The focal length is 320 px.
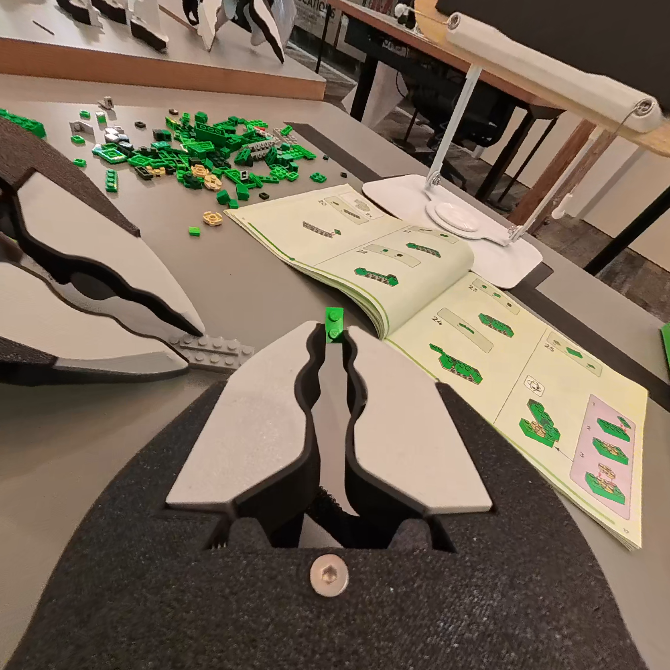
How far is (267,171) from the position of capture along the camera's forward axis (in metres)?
0.39

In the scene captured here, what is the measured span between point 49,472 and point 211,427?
11.5 centimetres

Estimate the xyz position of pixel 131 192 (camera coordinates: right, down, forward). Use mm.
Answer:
(-175, -121, 284)

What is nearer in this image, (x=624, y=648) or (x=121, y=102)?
(x=624, y=648)

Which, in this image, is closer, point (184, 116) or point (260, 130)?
point (184, 116)

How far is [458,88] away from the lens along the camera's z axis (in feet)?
4.78

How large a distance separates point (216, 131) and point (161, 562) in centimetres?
43.0

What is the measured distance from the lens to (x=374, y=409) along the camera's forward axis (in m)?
0.08

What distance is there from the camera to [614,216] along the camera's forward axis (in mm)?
2955

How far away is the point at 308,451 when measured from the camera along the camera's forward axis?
0.07 metres

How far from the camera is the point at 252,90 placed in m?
0.55

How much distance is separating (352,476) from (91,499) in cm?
13.2

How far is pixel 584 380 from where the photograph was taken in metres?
0.29

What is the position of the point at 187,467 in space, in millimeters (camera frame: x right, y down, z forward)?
(-32, 29, 68)

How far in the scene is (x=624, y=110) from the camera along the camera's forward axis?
27.3cm

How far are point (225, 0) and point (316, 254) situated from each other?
577mm

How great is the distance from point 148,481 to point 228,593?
0.102 ft

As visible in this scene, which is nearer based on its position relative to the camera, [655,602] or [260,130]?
[655,602]

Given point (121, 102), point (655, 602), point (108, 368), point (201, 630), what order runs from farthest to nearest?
1. point (121, 102)
2. point (655, 602)
3. point (108, 368)
4. point (201, 630)

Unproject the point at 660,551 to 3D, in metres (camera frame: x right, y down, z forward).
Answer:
(0.202, 0.134, 0.194)

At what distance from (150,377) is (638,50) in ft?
1.42

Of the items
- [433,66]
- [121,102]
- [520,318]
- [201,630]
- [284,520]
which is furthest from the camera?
[433,66]

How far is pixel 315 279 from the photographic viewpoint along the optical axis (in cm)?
27.7
